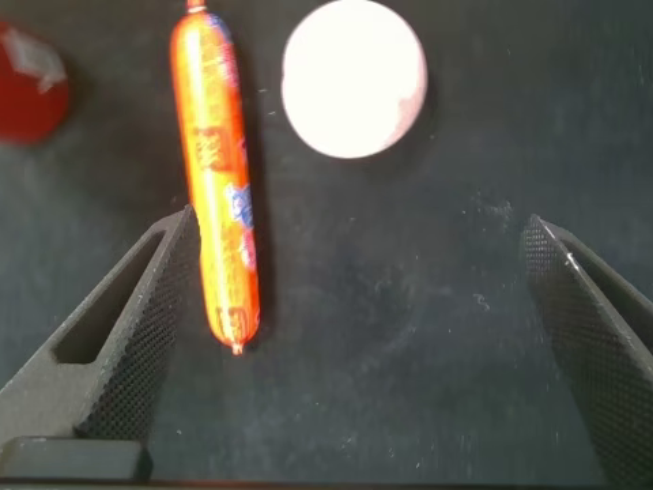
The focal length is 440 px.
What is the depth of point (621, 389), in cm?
8.2
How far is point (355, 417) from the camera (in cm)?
26.9
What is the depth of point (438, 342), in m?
0.26
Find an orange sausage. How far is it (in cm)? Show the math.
Pixel: (203, 60)
Edges: (188, 181), (247, 173)
Size in pixels = √((247 − 188)² + (181 − 173)²) = 60 px
Real size ≈ 2.9 cm
Distance = focal length × real size / size in pixels = 440 × 2.9 / 60 = 21.3 cm
